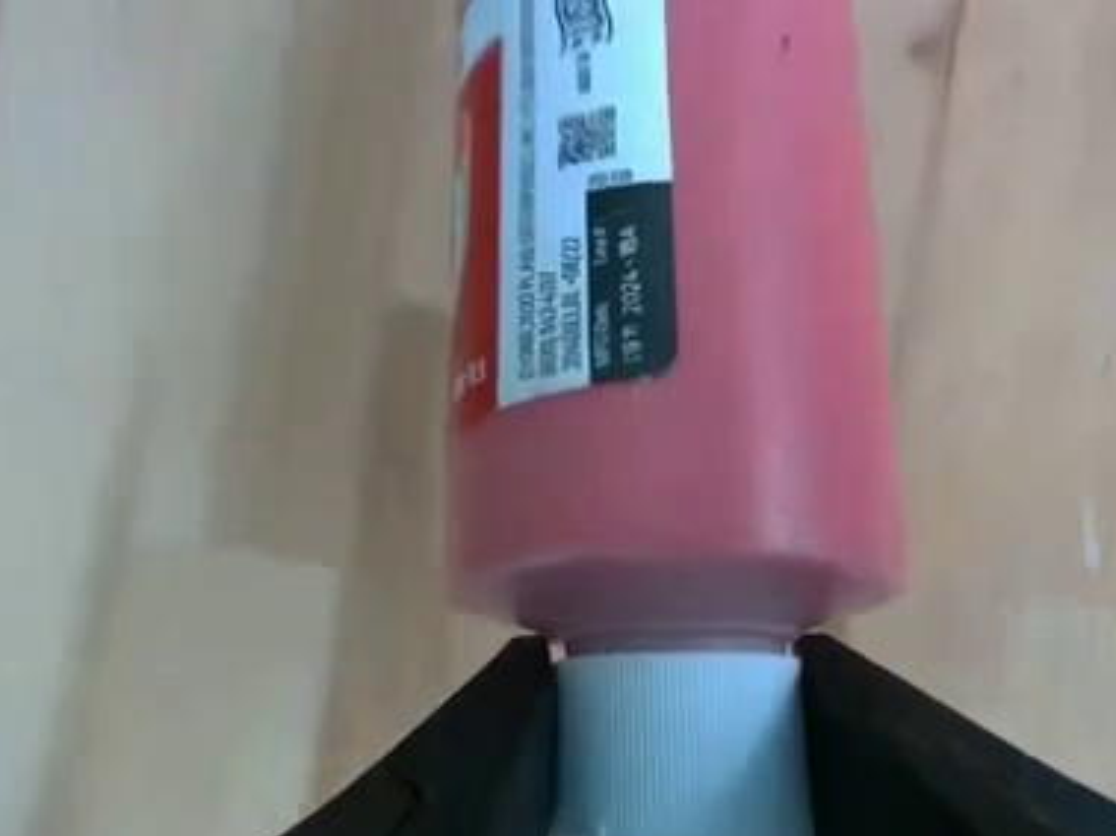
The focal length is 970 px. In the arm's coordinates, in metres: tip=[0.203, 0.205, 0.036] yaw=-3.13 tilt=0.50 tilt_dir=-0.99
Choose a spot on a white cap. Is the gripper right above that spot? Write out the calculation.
White cap: at (674, 760)
Where the gripper would land: (691, 691)
Gap right in the image ≈ 0.001 m
Gap up in the image ≈ -0.004 m
Image right, in the arm's axes = (cos(yaw), sin(yaw)) = (cos(-3.13), sin(-3.13)) = (-1.000, -0.012)
Image up, in the arm's axes = (-sin(yaw), cos(yaw)) = (0.012, -1.000)
Move = gap right × image right + gap up × image up = 0.001 × (-1.000, -0.012) + (-0.004) × (0.012, -1.000) = (-0.001, 0.004) m
Goal = tip + move = (0.203, 0.205) + (-0.001, 0.004) = (0.202, 0.209) m
Length of the move = √((-0.001)² + 0.004²) = 0.004 m
Lined up (within 0.02 m)? 0.004 < 0.02, so yes
